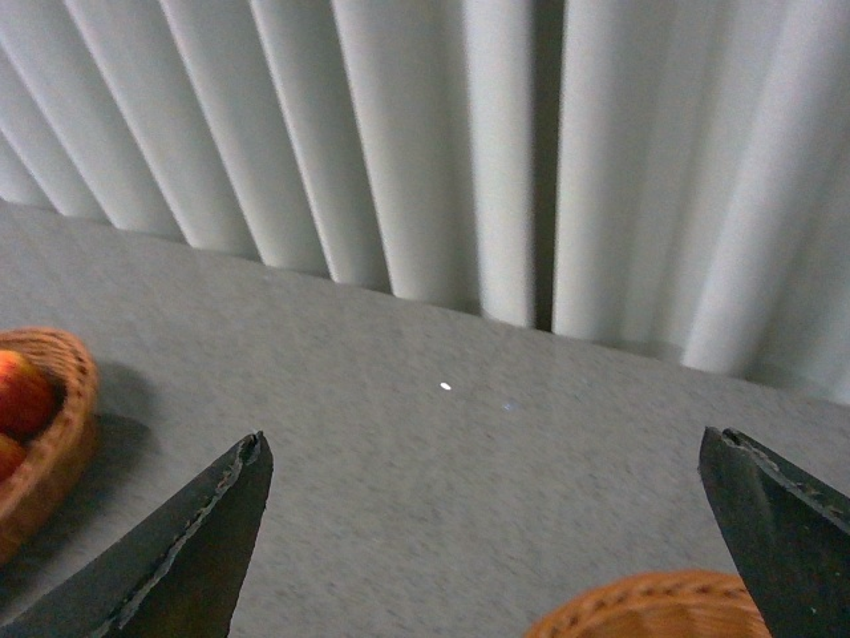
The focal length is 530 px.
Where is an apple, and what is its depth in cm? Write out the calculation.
Position in the image: (28, 399)
Edge pixels: (27, 359), (27, 436)
Apparent span = 436 − 359 = 77 px
True span ≈ 6.4 cm
Distance from the camera = focal length × true span ÷ apparent span = 530 × 6.4 ÷ 77 = 44.1 cm
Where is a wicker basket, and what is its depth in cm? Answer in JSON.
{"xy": [60, 452], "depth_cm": 37.4}
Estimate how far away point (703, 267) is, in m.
0.402
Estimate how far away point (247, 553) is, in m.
0.088
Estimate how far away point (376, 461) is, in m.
0.409
